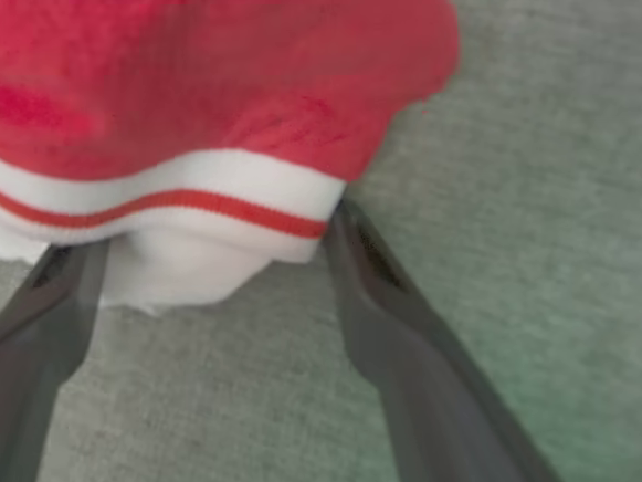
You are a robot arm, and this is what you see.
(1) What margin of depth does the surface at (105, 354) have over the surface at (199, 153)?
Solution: 2.2 cm
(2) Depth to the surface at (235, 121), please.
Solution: 8.0 cm
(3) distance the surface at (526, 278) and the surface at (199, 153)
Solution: 5.8 cm
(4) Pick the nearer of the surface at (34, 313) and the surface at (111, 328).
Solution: the surface at (34, 313)
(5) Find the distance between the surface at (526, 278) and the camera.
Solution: 9.9 cm
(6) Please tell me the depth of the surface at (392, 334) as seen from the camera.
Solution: 8.2 cm
